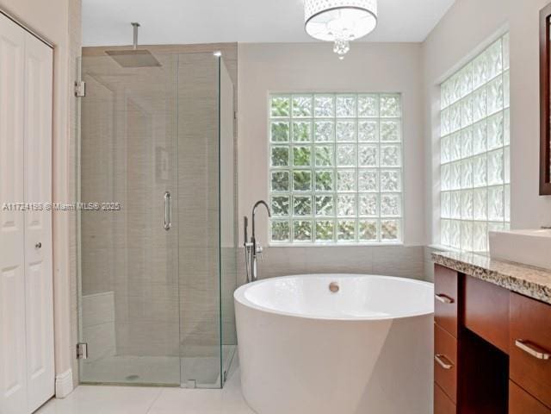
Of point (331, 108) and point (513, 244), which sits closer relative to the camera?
point (513, 244)

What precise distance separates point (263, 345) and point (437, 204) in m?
1.85

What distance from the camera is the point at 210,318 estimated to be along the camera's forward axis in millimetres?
2400

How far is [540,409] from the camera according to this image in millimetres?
856

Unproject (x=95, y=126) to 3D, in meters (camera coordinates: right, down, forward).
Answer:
(-1.22, -0.55, 2.46)

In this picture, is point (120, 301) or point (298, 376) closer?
point (298, 376)

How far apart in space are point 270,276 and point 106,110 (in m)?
1.79

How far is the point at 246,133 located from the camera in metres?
3.13

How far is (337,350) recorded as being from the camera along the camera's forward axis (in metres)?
1.82

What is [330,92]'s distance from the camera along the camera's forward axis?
3.17m

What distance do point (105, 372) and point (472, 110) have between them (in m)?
3.04

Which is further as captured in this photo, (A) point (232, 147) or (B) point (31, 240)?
(A) point (232, 147)

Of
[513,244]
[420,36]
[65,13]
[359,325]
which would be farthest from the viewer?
[420,36]

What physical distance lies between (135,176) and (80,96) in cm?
63

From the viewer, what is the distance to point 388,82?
3125 millimetres

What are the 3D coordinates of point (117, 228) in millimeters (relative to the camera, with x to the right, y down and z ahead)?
(-1077, 150, 2467)

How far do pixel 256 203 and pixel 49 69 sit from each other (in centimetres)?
171

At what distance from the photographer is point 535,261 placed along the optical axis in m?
1.12

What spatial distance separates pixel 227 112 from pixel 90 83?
37.4 inches

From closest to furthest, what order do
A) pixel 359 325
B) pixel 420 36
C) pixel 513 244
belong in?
pixel 513 244, pixel 359 325, pixel 420 36

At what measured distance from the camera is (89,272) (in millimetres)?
2447

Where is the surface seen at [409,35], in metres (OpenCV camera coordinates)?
(1.10, -1.41, 2.98)

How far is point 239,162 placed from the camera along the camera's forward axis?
10.3 feet
